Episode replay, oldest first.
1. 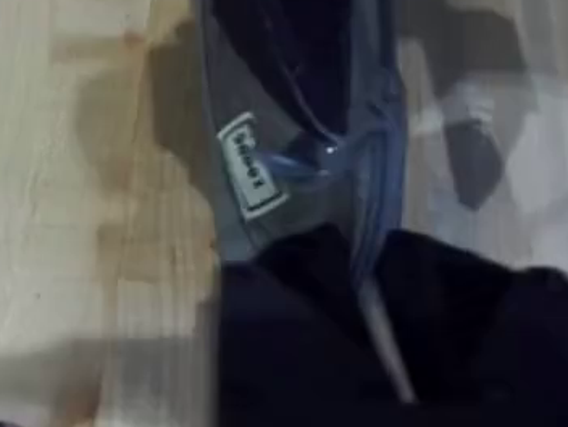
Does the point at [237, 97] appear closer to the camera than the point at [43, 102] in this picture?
yes

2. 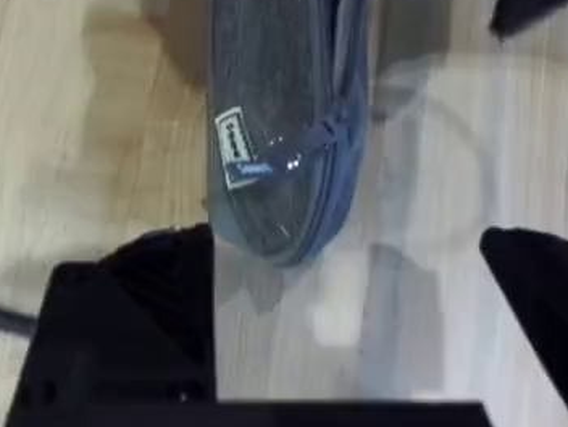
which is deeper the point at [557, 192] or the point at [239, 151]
Farther: the point at [557, 192]

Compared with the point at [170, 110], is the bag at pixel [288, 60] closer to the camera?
yes

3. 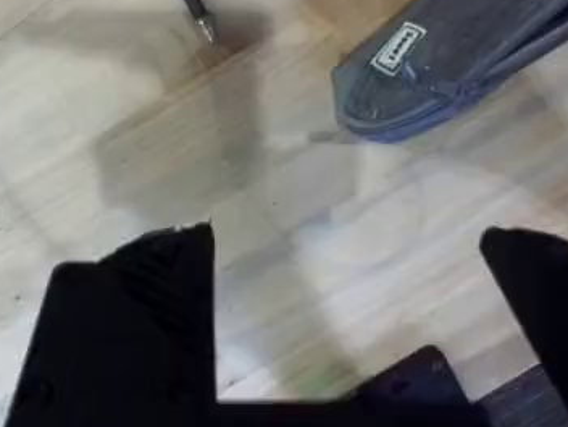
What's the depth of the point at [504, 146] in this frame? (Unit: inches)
The depth is 19.4 inches.

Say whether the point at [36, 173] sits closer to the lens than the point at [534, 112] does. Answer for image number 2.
yes

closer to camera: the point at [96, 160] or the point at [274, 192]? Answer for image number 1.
That's the point at [274, 192].

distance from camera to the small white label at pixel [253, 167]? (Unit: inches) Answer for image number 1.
Somewhere near 8.2 inches.

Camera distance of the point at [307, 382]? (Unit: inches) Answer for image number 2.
It's about 12.6 inches away.

